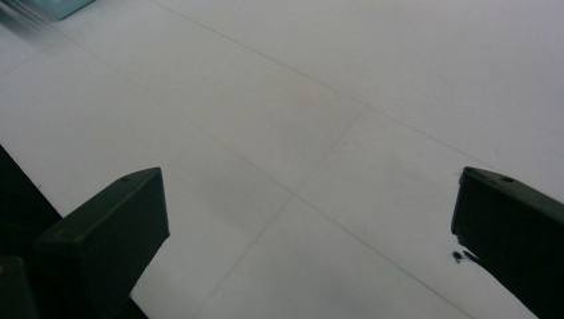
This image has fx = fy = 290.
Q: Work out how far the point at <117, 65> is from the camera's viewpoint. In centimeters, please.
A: 27.3 centimeters
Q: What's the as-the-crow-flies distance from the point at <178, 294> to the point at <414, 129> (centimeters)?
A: 19.0 centimeters
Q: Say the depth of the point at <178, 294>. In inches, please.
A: 6.6 inches
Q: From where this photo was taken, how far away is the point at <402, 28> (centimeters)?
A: 26.3 centimeters
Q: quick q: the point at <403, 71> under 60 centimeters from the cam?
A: yes
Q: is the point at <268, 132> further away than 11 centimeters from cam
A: yes
